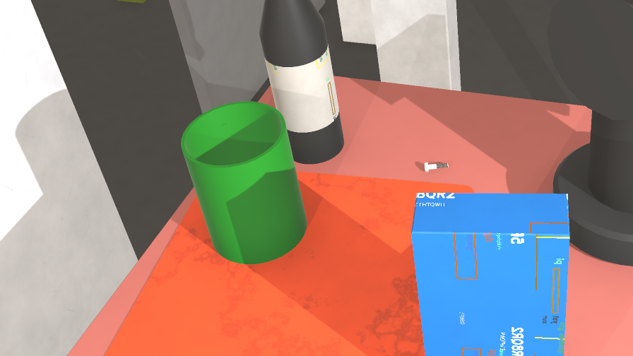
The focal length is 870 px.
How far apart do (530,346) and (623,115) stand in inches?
6.99

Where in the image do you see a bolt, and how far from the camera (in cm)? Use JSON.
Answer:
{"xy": [434, 166], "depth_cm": 81.6}

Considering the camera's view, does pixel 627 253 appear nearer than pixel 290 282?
Yes

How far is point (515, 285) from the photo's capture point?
1.740 ft

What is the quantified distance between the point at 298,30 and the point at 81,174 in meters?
0.599

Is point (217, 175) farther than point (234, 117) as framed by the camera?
No

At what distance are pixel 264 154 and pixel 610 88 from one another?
10.44 inches

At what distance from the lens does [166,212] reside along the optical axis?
228.7 cm

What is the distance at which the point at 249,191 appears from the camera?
2.321 ft

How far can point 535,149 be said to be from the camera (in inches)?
32.32

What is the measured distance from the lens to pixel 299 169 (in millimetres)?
851

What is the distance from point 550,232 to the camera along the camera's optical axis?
1.637 feet

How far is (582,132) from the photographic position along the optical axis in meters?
0.829

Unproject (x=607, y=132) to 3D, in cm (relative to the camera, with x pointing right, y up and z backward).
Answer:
(22.0, 3.5, -65.9)

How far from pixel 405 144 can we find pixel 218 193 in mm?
227

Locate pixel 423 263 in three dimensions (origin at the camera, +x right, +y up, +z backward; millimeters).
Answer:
(66, -52, -532)

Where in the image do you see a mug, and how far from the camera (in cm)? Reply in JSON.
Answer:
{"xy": [249, 191], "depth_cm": 70.8}

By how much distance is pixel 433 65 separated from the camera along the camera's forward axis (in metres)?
2.251
